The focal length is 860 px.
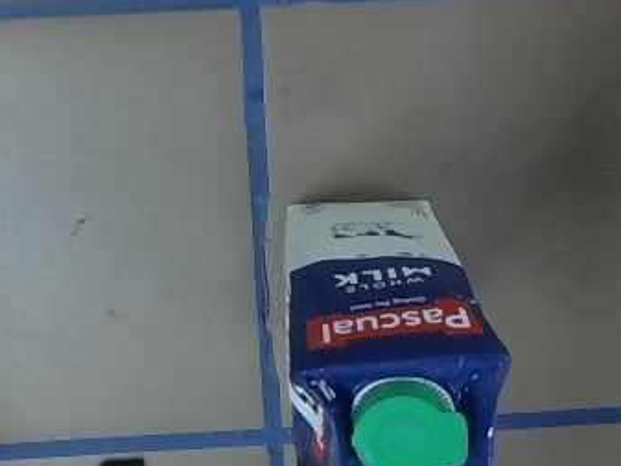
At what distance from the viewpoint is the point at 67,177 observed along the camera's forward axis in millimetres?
443

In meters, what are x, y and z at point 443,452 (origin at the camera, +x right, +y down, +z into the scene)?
(0.041, 0.067, 0.269)

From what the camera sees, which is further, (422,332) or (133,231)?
(133,231)

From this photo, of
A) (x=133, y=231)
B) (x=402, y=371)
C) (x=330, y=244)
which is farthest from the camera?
(x=133, y=231)

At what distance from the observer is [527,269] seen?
18.11 inches

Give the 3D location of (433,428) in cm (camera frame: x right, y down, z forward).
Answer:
(3.8, 5.9, 26.6)

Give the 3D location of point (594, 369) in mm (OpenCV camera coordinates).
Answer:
(157, 75, 478)

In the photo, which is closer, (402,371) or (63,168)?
(402,371)

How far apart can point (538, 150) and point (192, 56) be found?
0.604ft

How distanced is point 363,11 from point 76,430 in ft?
0.90

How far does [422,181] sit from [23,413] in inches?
9.91

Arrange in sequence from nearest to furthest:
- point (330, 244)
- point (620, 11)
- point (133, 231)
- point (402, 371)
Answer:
point (402, 371)
point (330, 244)
point (620, 11)
point (133, 231)

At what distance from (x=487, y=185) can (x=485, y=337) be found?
182mm

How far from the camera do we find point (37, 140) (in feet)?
1.43

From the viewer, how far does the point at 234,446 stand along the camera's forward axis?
490 millimetres

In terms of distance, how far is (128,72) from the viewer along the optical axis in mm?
426

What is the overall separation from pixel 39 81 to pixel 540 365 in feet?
1.00

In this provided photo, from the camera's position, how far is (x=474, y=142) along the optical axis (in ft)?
1.44

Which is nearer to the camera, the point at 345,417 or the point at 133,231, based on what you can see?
the point at 345,417

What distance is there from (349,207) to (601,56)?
0.492 feet

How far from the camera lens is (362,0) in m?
0.42

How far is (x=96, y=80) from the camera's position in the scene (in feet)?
1.40

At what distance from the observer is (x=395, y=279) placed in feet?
1.04
